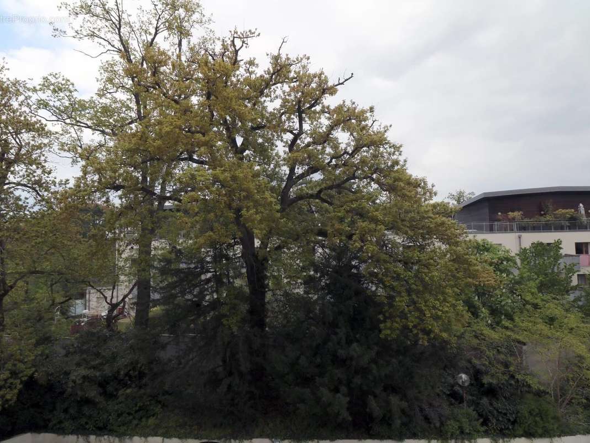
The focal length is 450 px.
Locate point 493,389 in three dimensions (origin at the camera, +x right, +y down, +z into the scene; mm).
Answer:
(6795, 5743, 15349)

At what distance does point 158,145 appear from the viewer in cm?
1192

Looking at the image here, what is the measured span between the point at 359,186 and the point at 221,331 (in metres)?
6.42

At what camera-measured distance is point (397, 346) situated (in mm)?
13678

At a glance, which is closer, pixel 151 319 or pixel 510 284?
pixel 151 319

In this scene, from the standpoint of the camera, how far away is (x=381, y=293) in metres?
14.2

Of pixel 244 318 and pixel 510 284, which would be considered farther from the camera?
pixel 510 284

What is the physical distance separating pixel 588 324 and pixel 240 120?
14.0m

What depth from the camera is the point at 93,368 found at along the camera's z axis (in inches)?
604

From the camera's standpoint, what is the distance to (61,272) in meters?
14.9

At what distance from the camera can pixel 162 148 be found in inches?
482

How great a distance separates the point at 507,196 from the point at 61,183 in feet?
106

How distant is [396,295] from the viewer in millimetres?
13376

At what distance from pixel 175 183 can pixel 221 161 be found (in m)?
1.66

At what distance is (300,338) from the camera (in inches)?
556

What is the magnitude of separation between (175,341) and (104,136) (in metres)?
8.82

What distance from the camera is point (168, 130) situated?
38.9ft

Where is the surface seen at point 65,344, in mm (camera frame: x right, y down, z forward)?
(-7943, 4261, 15855)

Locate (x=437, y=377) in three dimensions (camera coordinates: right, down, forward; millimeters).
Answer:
(4451, 4873, 14079)

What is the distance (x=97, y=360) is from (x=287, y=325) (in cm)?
656
